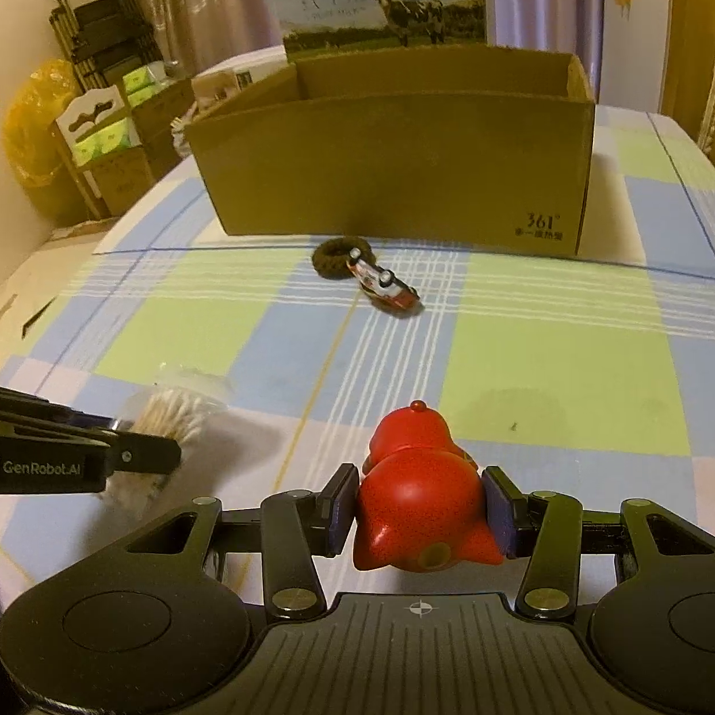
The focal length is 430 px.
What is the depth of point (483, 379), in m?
0.249
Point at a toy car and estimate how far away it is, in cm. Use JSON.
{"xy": [381, 284], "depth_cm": 27.4}
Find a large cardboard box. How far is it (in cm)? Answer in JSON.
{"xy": [470, 144], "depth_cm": 25.9}
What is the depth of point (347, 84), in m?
0.418
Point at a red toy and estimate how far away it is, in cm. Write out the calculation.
Position in the image: (422, 497)
Edges: (359, 491), (479, 480)
Size in pixels = √((479 − 359)² + (491 − 480)²) = 121 px
Physical size ≈ 3.5 cm
Distance = focal length × physical size / size in pixels = 430 × 3.5 / 121 = 12.4 cm
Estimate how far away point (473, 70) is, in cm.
37.5
